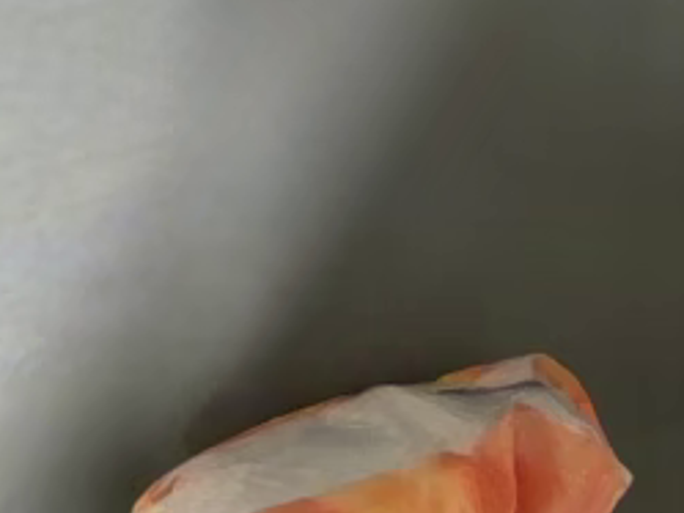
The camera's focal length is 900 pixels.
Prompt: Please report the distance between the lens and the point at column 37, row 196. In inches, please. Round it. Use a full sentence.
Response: From where the picture was taken, the point at column 37, row 196 is about 3 inches away.

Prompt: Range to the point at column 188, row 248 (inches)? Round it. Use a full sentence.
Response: From the viewpoint of this photo, the point at column 188, row 248 is 4 inches away.

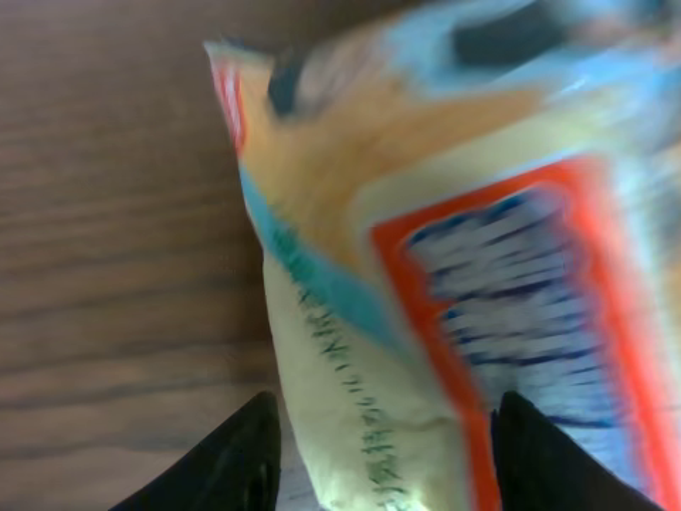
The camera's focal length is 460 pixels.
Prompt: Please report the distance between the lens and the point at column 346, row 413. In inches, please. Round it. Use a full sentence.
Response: From where the picture was taken, the point at column 346, row 413 is about 5 inches away.

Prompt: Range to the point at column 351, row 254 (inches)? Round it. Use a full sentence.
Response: From the viewpoint of this photo, the point at column 351, row 254 is 5 inches away.

